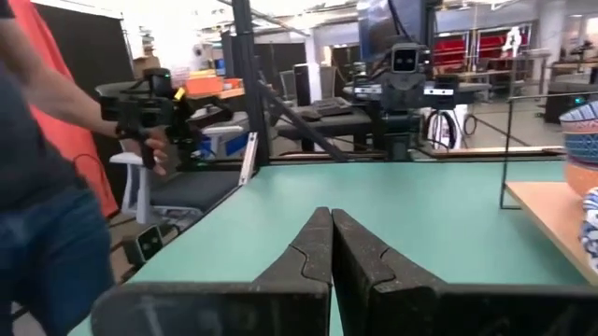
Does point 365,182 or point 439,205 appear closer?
point 439,205

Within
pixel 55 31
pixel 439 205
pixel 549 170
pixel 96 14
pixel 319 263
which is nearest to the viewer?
pixel 319 263

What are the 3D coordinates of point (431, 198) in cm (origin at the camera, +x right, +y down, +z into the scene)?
(23.8, 5.2, 56.5)

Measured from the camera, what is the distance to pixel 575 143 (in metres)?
0.377

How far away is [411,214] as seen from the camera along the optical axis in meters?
0.520

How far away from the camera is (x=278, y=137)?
2.918 feet

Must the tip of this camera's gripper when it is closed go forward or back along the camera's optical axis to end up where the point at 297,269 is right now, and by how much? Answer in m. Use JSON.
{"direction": "back", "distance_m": 0.045}

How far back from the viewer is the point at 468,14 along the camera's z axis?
430.7cm

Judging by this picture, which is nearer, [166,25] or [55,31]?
[55,31]

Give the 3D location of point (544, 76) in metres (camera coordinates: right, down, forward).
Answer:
(3.501, -1.365, 4.386)

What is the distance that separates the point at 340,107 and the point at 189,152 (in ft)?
2.122

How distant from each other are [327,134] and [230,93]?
5.769 feet

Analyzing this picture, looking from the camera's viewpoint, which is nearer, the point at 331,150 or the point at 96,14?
the point at 331,150

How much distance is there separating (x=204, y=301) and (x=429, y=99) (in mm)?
604

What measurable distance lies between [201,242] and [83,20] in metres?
2.641

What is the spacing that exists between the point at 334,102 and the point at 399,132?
78.1 cm

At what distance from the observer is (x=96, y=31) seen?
2.399 metres

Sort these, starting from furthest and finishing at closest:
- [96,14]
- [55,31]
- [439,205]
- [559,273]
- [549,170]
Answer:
[96,14]
[55,31]
[549,170]
[439,205]
[559,273]

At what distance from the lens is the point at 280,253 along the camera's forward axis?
1.489 feet

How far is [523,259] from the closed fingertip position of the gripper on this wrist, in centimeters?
39.0

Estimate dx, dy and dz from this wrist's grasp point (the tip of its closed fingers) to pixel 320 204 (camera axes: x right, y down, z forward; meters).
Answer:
(0.025, 0.049, 0.484)

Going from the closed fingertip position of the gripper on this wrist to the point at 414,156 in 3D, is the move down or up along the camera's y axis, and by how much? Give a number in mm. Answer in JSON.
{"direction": "up", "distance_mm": 53}

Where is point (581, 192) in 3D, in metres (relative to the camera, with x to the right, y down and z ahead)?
(0.359, 0.029, 0.390)

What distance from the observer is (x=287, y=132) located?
35.06 inches

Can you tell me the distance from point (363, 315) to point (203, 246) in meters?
0.468

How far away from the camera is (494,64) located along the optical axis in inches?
174.98

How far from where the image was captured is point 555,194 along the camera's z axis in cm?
43.5
